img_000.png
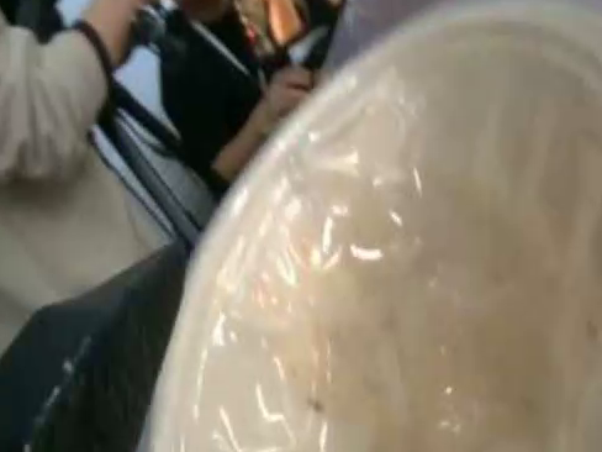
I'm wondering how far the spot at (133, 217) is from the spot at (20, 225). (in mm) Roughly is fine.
It's about 184 millimeters.

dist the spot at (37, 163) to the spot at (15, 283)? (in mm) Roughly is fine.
They're about 137 millimeters apart.

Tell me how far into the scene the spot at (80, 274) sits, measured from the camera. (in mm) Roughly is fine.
969 millimeters from the camera.

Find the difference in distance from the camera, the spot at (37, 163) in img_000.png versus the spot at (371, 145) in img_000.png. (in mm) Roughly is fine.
Something like 734 millimeters.

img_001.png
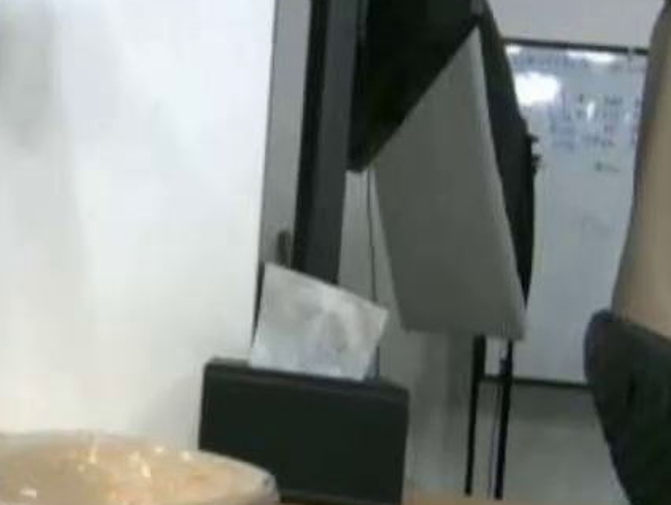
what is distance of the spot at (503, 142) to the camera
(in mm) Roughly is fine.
The spot at (503, 142) sits about 2003 millimeters away.

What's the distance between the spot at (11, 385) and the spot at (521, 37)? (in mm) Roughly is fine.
approx 2534 millimeters

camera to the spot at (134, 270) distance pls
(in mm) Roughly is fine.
Close to 901 millimeters.

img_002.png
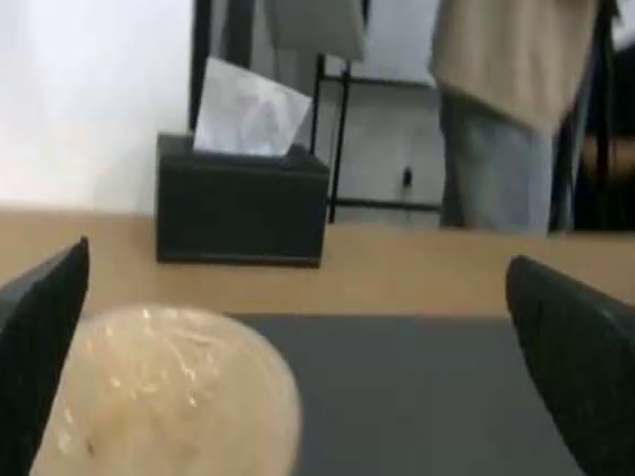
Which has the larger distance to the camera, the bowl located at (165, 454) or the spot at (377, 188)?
The spot at (377, 188), by depth.

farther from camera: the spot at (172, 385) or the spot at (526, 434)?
The spot at (526, 434) is further.

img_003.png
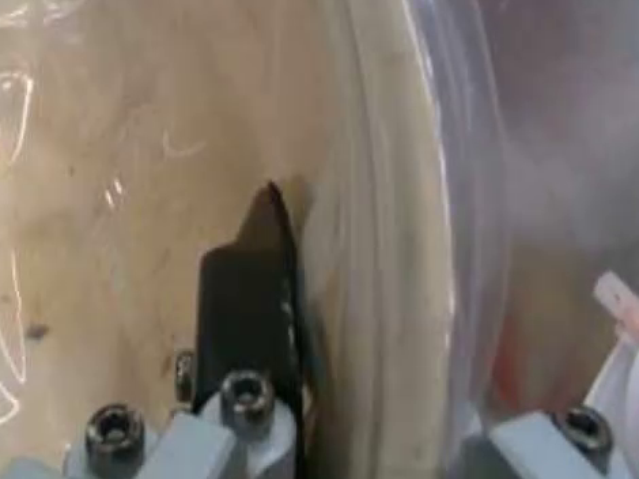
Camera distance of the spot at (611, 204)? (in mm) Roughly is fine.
Roughly 356 millimeters.

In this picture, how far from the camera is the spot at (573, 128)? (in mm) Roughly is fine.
Approximately 348 millimeters.

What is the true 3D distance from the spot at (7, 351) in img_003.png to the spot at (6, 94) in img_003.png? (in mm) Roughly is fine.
About 58 millimeters apart.

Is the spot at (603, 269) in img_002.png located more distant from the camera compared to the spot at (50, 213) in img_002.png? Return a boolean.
True

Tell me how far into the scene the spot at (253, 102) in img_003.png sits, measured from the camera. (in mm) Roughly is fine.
I'd estimate 158 millimeters.

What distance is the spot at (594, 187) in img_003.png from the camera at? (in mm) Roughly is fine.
Depth: 355 millimeters.

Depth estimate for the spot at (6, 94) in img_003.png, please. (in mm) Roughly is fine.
About 188 millimeters.

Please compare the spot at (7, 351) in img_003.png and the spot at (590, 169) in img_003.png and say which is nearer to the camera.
It's the spot at (7, 351) in img_003.png.

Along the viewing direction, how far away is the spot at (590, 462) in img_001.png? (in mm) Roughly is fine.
Somewhere near 2984 millimeters.

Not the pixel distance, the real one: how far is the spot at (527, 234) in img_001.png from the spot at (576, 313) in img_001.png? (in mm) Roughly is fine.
It comes to 928 millimeters.

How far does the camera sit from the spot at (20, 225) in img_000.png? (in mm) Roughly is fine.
That's 932 millimeters.

